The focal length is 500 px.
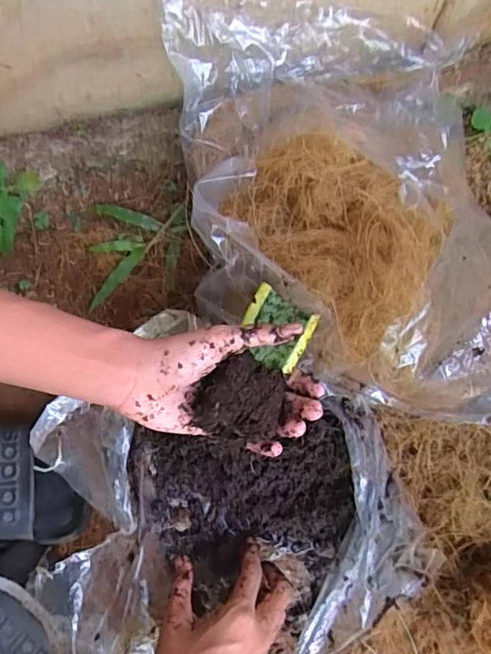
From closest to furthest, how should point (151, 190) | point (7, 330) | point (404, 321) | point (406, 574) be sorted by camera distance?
1. point (7, 330)
2. point (404, 321)
3. point (406, 574)
4. point (151, 190)

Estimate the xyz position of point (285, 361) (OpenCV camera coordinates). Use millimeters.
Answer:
(32, 29, 414)

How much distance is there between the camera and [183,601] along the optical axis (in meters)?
0.419

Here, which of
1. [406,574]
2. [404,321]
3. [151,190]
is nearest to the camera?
[404,321]

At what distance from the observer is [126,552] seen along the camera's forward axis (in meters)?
0.447

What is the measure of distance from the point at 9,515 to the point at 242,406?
256 millimetres

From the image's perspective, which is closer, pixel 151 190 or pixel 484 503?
pixel 484 503

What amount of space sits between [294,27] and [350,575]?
50.6 centimetres

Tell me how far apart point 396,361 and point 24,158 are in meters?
0.430

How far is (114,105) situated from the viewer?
52.6 cm

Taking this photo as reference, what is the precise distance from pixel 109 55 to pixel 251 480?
412 millimetres

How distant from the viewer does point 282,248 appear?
44.6 centimetres

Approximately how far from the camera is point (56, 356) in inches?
13.26

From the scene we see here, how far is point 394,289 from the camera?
0.387 m

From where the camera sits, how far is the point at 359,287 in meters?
0.421

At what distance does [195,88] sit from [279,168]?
110 millimetres

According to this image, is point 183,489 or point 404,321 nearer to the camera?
point 404,321

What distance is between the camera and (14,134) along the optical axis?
0.529 metres

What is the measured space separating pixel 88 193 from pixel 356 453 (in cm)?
40.0

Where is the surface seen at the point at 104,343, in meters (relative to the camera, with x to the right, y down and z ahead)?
(-0.101, 0.013, 0.352)

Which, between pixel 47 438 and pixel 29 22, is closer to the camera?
pixel 29 22

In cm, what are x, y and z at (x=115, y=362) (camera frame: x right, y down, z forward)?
(-9.3, 2.6, 35.3)

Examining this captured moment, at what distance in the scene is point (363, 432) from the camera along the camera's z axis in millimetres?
491
